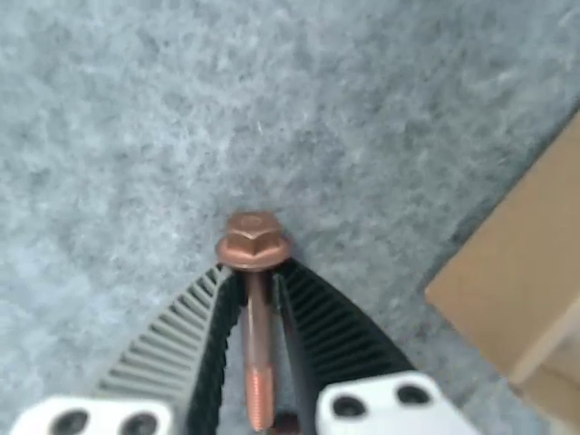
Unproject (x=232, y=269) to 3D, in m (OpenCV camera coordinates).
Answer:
(-0.015, 0.013, 0.109)

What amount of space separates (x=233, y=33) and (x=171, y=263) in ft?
0.21

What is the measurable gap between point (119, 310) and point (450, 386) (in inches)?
4.21

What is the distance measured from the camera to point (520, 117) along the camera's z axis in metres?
0.11

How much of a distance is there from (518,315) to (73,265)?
0.11m

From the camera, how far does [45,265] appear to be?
4.47 inches

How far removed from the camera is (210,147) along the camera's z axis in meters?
0.11

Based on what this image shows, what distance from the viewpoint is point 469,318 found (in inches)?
3.74

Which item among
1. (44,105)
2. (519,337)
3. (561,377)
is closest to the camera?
(519,337)

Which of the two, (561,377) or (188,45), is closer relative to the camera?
(188,45)

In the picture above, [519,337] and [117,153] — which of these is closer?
[519,337]

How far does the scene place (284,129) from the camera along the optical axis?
10.6 centimetres

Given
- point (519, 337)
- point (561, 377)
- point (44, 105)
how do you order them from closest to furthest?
point (519, 337) < point (44, 105) < point (561, 377)

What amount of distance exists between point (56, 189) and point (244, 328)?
62 mm

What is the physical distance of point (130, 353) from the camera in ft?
0.28

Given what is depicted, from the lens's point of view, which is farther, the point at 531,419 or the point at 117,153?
the point at 531,419

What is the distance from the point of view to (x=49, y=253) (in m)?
0.11

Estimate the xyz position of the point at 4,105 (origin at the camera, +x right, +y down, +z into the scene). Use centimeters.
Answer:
(-7.0, -2.8, 10.0)

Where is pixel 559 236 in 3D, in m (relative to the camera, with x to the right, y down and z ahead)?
(0.056, 0.003, 0.085)

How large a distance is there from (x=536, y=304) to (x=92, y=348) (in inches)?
4.61

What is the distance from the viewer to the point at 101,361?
0.408 feet

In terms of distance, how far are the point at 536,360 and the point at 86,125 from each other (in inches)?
4.50

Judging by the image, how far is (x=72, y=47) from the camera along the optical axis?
0.320 ft
